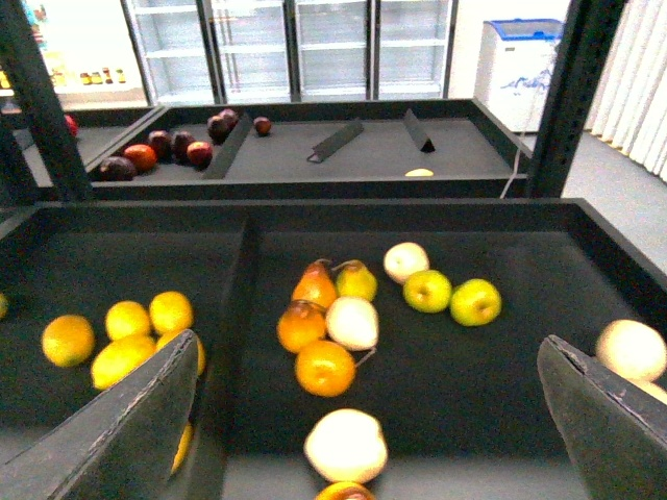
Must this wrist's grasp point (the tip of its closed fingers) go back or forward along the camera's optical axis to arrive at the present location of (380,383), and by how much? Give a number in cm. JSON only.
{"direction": "forward", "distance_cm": 48.2}

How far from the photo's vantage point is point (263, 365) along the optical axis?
0.616 meters

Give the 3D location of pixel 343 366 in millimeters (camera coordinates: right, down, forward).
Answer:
(13, 148, 553)

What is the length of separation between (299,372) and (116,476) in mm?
503

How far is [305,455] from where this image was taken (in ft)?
1.617

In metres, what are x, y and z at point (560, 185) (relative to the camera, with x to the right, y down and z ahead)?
(0.515, -0.158, 0.938)

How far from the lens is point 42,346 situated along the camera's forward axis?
65.8cm

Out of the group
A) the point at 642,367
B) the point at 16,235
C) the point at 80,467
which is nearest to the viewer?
the point at 80,467

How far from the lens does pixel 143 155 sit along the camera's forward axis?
4.344 feet

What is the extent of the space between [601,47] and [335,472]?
83.4 centimetres

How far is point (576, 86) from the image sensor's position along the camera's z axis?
79.0 centimetres

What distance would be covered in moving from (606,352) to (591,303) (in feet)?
0.587

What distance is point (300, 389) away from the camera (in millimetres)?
582

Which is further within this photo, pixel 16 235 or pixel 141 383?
pixel 16 235

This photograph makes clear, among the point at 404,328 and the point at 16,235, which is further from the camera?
the point at 16,235

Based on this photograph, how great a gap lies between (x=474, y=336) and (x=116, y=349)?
52.5 cm

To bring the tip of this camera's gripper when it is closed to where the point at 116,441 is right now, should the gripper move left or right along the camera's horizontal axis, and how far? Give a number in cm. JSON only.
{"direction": "left", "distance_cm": 4.4}

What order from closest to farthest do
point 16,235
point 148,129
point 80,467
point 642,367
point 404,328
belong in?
1. point 80,467
2. point 642,367
3. point 404,328
4. point 16,235
5. point 148,129

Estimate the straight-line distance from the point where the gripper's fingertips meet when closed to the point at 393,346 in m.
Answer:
0.561

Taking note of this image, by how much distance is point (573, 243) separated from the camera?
2.868ft

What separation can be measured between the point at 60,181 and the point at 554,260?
1080 mm

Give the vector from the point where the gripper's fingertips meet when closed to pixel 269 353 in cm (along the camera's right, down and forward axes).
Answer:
(-10.7, 12.9, 53.6)

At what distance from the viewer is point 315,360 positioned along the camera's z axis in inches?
21.68

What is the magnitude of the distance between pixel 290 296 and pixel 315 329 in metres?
0.141

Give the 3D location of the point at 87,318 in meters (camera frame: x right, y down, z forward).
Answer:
(-0.425, 0.109, 0.710)

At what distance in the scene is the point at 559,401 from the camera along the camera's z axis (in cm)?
9.1

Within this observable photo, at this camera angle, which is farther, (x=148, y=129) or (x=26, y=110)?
(x=148, y=129)
